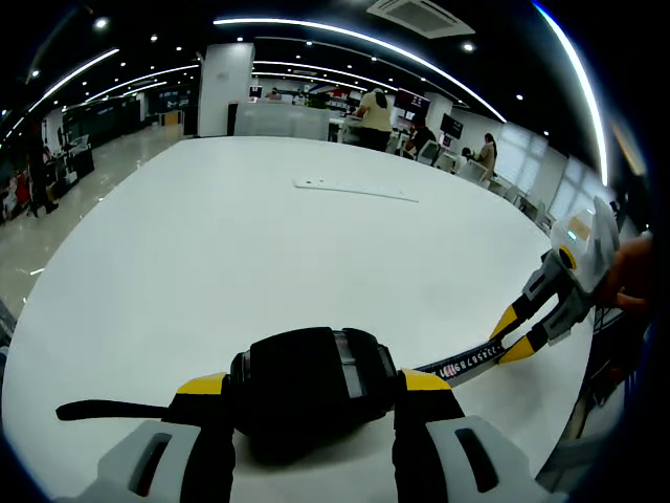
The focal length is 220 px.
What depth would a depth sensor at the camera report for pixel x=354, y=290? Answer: 22.8 centimetres
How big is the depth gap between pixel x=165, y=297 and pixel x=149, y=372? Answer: 5.6 centimetres
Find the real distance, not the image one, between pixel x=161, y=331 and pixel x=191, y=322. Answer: 3.0 centimetres
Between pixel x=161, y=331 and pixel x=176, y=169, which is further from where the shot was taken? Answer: Pixel x=176, y=169
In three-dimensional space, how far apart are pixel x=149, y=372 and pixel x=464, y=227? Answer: 58.0 centimetres
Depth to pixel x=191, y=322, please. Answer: 16.4 centimetres
